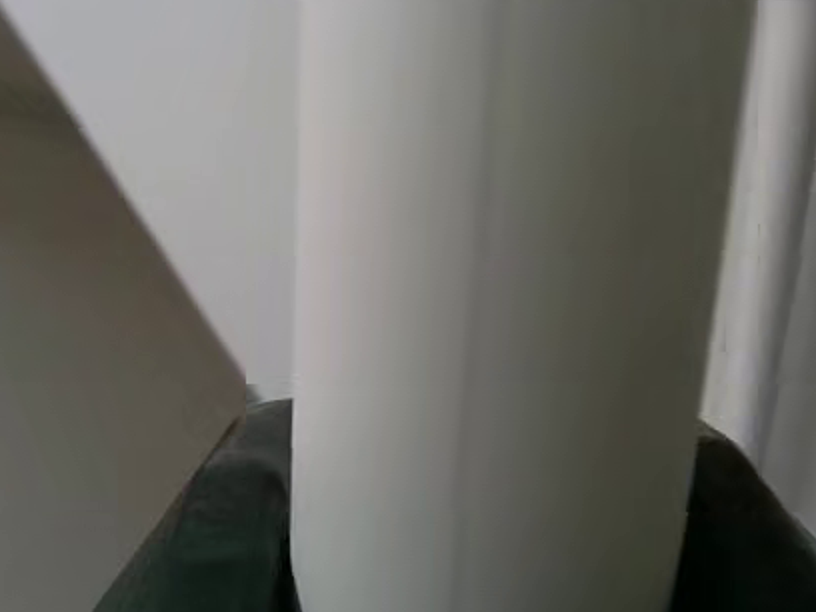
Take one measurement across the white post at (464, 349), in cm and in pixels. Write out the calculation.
Actual span ≈ 3.0 cm
Endpoints: (297, 347), (703, 354)
Apparent span = sqrt((703 - 297)^2 + (354 - 347)^2) = 406 px
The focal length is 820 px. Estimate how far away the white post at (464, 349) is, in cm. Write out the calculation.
Distance from the camera = focal length * actual span / apparent span = 820 * 3.0 / 406 = 6.1 cm
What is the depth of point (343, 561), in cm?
6.0
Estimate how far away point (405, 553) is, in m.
0.057
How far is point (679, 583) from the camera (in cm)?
6.5
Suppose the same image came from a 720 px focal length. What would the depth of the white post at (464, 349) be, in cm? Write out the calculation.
Distance from the camera = focal length * actual span / apparent span = 720 * 3.0 / 406 = 5.3 cm
